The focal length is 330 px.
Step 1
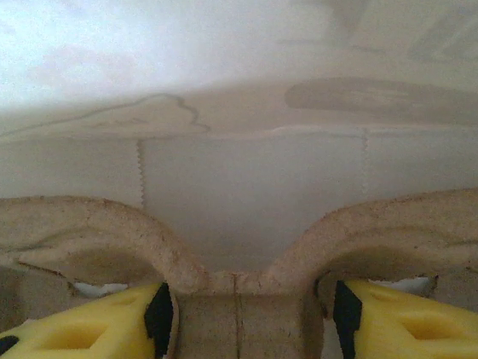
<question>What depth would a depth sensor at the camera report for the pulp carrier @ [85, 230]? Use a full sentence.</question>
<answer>The range from the camera to the pulp carrier @ [85, 230] is 3.5 inches.</answer>
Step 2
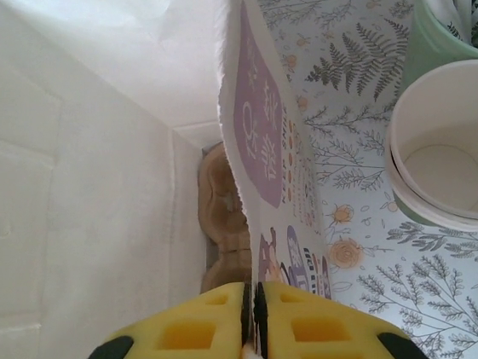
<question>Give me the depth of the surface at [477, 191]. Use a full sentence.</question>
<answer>The picture puts the surface at [477, 191] at a depth of 9.9 inches.</answer>
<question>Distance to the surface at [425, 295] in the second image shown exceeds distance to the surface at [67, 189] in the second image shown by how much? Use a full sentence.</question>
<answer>Subtracting the depth of the surface at [67, 189] in the second image shown from that of the surface at [425, 295] in the second image shown gives 4.0 inches.</answer>
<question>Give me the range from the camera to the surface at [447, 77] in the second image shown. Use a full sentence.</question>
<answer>Seen from the camera, the surface at [447, 77] in the second image shown lies at a depth of 7.3 inches.</answer>
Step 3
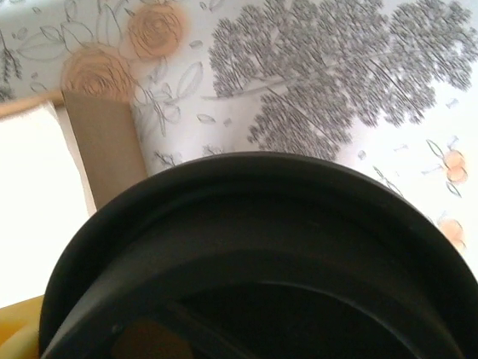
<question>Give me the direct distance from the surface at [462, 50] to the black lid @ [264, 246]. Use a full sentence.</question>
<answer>The distance from the surface at [462, 50] to the black lid @ [264, 246] is 6.6 inches.</answer>
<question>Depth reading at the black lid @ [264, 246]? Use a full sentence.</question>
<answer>The black lid @ [264, 246] is at a depth of 2.0 inches.</answer>
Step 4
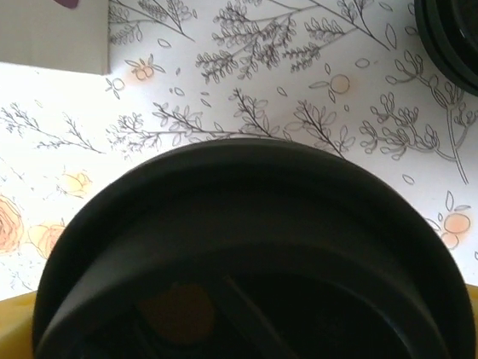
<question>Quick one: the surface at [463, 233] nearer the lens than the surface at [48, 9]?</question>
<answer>no</answer>
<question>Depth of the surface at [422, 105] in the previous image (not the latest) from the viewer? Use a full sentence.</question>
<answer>The distance between the camera and the surface at [422, 105] in the previous image (not the latest) comes out to 6.4 inches.</answer>
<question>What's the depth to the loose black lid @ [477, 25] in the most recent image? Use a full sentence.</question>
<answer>The loose black lid @ [477, 25] in the most recent image sits 5.1 inches from the camera.</answer>
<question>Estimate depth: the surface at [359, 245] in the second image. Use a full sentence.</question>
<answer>The distance between the lens and the surface at [359, 245] in the second image is 12.6 inches.</answer>
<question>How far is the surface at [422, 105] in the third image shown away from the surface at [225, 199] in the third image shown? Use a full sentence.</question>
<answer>The Euclidean distance from the surface at [422, 105] in the third image shown to the surface at [225, 199] in the third image shown measures 5.5 inches.</answer>
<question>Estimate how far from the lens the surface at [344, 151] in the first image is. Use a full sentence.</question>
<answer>The surface at [344, 151] in the first image sits 4.1 inches from the camera.</answer>
